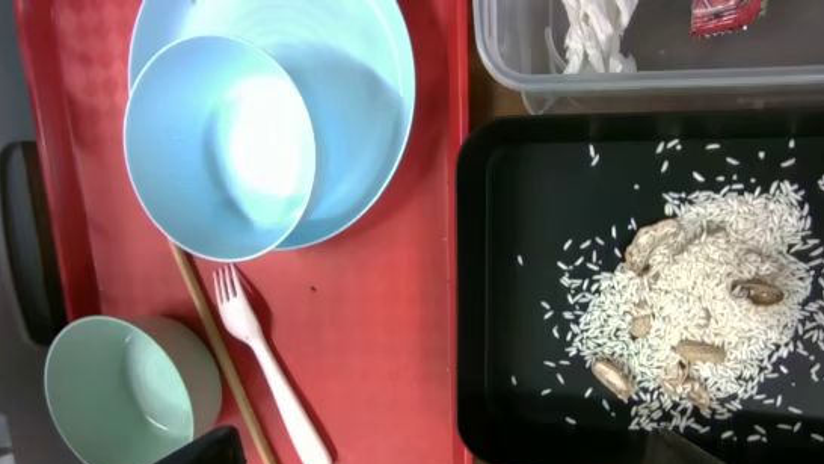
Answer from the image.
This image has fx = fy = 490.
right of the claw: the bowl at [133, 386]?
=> No.
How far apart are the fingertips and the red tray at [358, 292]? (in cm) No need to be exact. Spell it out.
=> Twenty-two centimetres.
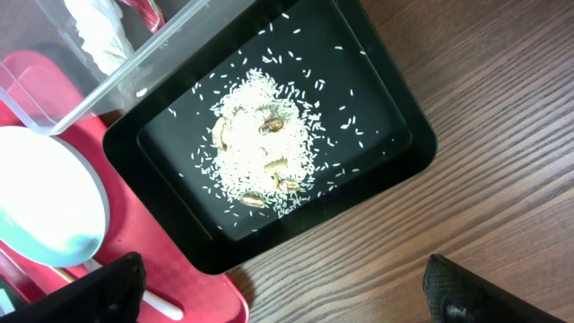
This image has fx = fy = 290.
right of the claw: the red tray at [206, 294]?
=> No.
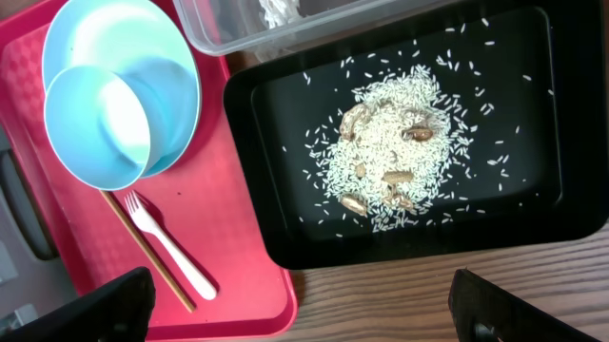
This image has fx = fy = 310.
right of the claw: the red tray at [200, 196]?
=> No.
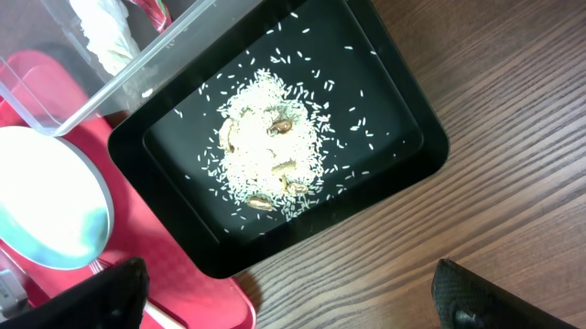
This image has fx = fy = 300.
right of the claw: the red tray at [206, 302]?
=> No.
